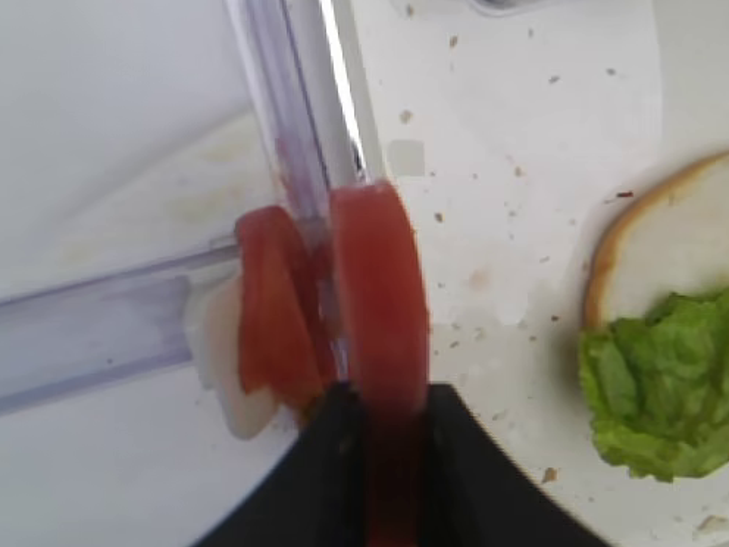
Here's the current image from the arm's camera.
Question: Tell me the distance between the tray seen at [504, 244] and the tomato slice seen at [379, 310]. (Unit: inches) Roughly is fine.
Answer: It's about 5 inches.

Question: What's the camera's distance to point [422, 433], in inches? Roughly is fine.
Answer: That's 4 inches.

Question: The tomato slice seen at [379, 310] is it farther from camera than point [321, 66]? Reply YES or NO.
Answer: NO.

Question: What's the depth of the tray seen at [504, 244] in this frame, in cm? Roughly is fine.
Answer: It's 23 centimeters away.

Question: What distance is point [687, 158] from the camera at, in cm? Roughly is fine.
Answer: The depth is 23 centimeters.

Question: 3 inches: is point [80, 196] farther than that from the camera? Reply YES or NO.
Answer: YES.

